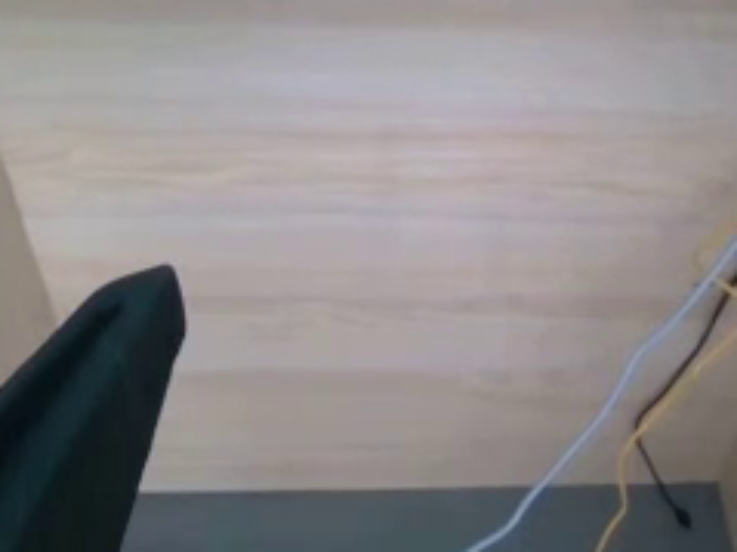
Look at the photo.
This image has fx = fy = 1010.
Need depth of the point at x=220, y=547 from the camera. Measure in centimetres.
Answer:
120.7
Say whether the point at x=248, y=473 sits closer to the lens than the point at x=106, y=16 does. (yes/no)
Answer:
no
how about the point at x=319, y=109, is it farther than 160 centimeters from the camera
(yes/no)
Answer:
no
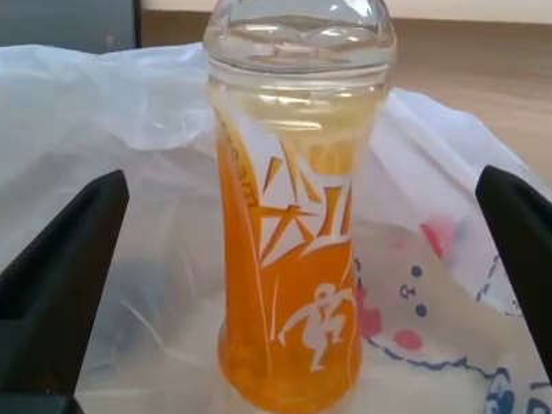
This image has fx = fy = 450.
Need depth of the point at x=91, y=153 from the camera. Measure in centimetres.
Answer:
20.0
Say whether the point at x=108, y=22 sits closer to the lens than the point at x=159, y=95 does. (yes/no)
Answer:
no
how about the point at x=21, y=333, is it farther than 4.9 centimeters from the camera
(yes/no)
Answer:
yes
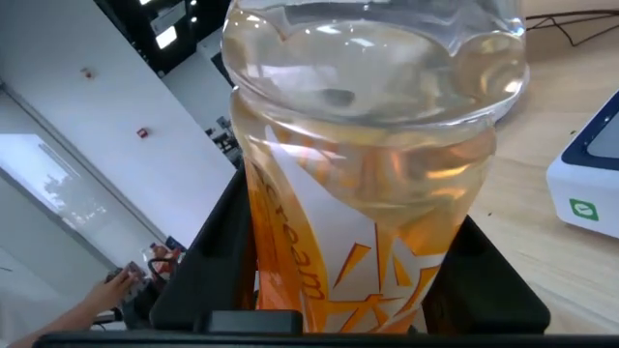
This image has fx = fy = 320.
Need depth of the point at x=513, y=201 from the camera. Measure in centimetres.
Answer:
33.9
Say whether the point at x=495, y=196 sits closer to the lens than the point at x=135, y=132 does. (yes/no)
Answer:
yes
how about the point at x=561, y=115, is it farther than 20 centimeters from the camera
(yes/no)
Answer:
yes
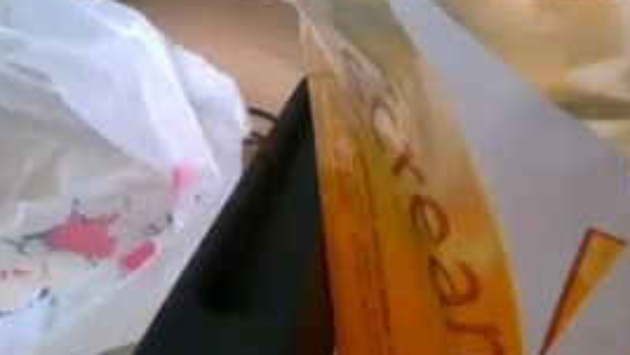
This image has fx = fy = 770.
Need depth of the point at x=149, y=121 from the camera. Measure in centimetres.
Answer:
52.2
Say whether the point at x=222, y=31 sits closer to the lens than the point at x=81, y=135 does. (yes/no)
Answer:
no
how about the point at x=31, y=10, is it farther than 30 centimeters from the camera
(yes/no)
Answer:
yes
